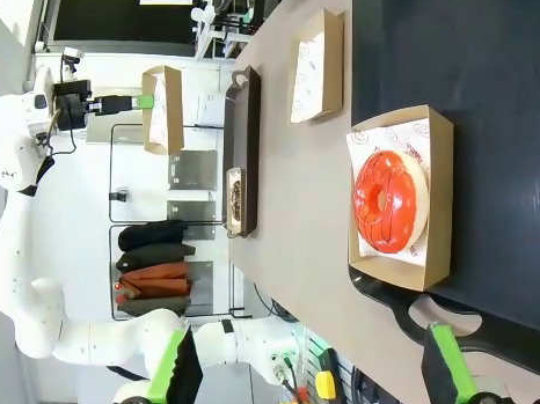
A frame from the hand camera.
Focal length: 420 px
* **larger camera distance point column 401, row 48 or point column 43, row 286:** point column 43, row 286
* **point column 196, row 68 distance to camera:** 448.9 cm
* **range offset point column 238, row 391 behind point column 268, row 267:** 372.2 cm
* **closer one (point column 109, row 126, point column 431, row 159):** point column 431, row 159
